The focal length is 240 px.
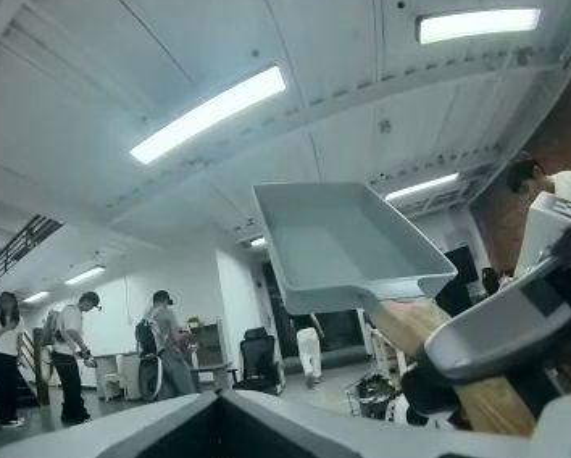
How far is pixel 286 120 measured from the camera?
7.243 feet

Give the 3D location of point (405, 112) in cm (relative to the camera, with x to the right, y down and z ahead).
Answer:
(134.1, -127.2, 261.9)

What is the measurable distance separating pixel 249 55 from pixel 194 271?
9.030 feet

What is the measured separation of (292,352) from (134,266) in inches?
136.91

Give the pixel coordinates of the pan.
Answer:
(349,245)

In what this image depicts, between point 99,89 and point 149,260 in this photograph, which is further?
point 149,260

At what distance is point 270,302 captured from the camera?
4.869 metres

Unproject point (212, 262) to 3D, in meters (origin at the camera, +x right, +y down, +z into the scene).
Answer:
(-1.022, 0.460, 3.316)

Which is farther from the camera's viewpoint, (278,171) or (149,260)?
(149,260)

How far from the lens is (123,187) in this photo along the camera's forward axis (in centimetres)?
229.4

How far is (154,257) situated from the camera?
3485 mm

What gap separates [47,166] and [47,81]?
94.2 centimetres

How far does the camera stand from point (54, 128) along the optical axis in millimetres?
1342

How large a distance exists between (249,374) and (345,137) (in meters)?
3.145

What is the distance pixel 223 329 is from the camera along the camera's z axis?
2.969 m

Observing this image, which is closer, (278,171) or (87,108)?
(87,108)

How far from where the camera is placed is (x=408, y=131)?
2.959 m

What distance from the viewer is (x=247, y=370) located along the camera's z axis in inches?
114.43
